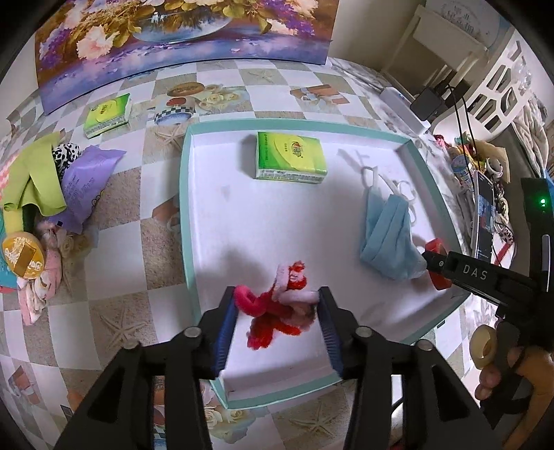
Prompt: Could you work out the distance between the checkered tablecloth located at (114, 242) and the green tissue pack located at (291, 155), in cm?
Response: My estimate is 17.7 centimetres.

Prompt: How much distance separates the camera from the folded blue face mask located at (387, 235), in cm?
Response: Close to 18.0 centimetres.

Prompt: Estimate depth: the green tissue pack located at (291, 155). Measure in cm.
Response: Somewhere near 18.1 centimetres.

Prompt: Compute the depth difference, the teal-rimmed box lid located at (183, 193) minus the spot at (352, 356). Measure in cm.
Response: The gap is 7.9 centimetres.

Prompt: Is it the spot at (296, 138) or the checkered tablecloth located at (114, 242) that's farther from the camera?
Response: The spot at (296, 138) lies farther out.

Prompt: Where along the depth axis is the spot at (371, 253), counting from the camera, in cm?
Response: It's roughly 17.8 centimetres from the lens.

